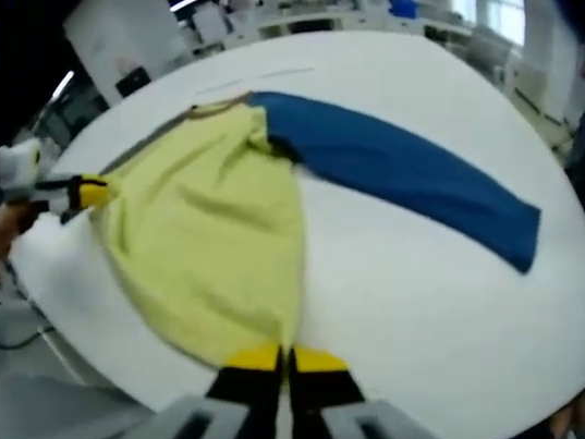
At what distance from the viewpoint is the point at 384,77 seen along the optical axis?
12.53 inches

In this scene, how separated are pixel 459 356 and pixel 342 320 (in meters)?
0.09

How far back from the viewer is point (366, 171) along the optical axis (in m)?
0.20

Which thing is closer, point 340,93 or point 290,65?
point 340,93

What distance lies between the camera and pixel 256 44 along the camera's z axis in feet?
2.31

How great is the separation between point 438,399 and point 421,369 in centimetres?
2.8

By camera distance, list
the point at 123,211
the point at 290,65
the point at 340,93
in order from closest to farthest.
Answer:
the point at 123,211
the point at 340,93
the point at 290,65

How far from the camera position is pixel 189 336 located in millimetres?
139

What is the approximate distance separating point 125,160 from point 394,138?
1.528ft

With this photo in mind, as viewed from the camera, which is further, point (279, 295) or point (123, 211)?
point (123, 211)

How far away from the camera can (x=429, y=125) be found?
0.743ft

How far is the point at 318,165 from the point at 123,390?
0.29 m

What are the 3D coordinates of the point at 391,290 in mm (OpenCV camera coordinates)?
(68, 47, 141)

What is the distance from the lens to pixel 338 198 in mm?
193

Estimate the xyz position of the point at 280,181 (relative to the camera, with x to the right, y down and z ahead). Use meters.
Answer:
(-0.011, -0.036, 0.216)

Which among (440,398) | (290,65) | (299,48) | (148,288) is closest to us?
(440,398)

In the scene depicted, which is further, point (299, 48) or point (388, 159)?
point (299, 48)

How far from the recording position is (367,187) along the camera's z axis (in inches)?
7.56

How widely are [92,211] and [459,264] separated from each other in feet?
1.70

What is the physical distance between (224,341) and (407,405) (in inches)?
5.11

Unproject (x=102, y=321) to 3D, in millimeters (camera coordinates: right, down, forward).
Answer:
(-210, 109, 170)

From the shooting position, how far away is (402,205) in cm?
17.6

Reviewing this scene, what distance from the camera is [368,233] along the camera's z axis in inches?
6.63
